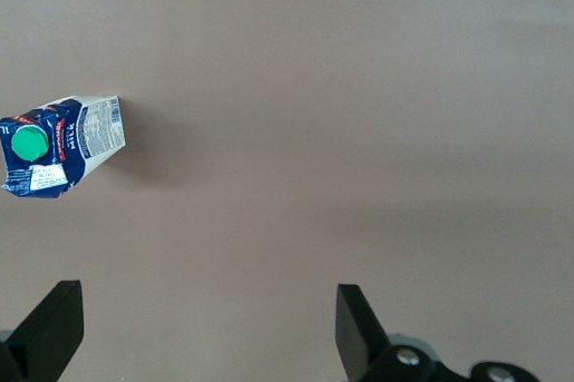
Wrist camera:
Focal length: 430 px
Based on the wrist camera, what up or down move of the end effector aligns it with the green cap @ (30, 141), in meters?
0.027 m up.

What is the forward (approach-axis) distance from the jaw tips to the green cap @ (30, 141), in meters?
0.249 m.

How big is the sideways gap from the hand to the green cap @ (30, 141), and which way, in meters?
0.188 m left.

